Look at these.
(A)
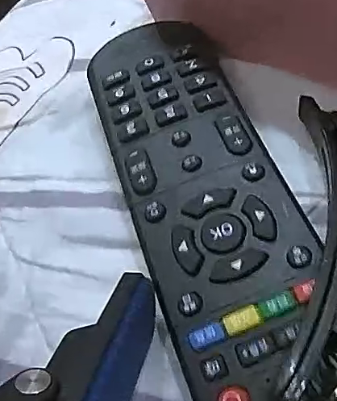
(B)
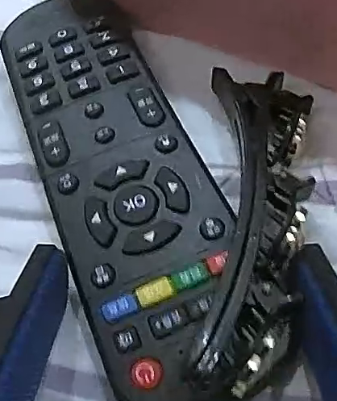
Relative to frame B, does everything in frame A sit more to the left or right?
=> right
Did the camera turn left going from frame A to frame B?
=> no
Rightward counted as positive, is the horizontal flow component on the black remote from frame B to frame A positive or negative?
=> positive
